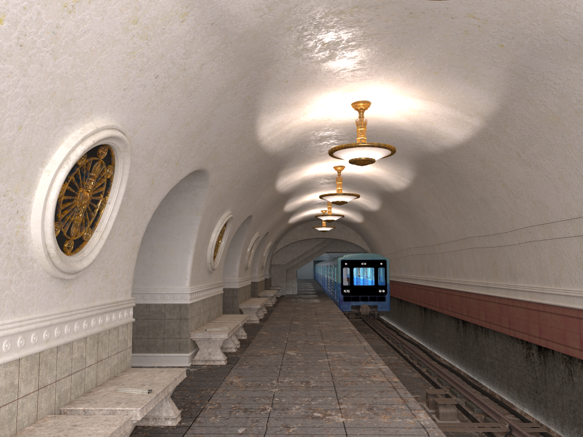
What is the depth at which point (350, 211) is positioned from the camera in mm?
20962

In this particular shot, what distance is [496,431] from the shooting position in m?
7.65

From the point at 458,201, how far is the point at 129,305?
7.37 meters

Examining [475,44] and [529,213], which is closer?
[475,44]

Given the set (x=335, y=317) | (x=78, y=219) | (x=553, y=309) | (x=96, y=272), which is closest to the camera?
(x=78, y=219)

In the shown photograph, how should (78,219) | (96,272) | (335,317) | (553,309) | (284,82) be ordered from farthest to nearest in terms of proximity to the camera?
1. (335,317)
2. (553,309)
3. (284,82)
4. (96,272)
5. (78,219)

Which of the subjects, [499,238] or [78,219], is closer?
[78,219]

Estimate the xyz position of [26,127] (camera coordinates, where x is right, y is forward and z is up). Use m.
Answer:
(-1.53, 2.91, 0.53)

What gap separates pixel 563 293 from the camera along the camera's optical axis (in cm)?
722

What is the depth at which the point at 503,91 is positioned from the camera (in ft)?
19.7

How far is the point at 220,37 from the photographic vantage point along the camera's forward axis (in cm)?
424

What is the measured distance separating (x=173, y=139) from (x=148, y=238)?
11.0 feet

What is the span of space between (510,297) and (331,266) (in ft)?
56.2

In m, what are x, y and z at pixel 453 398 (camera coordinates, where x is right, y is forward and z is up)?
(3.20, 9.97, -3.56)

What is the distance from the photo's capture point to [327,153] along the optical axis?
1088cm

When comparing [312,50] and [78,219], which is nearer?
[78,219]

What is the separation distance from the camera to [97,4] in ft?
9.39

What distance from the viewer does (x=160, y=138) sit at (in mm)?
4817

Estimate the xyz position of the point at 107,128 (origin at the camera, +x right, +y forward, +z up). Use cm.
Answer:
(-133, 365, 65)

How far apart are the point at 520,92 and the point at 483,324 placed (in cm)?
619

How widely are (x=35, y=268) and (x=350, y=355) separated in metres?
6.42

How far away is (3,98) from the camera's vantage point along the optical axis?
2.64 meters

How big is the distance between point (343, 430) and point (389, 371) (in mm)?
2851
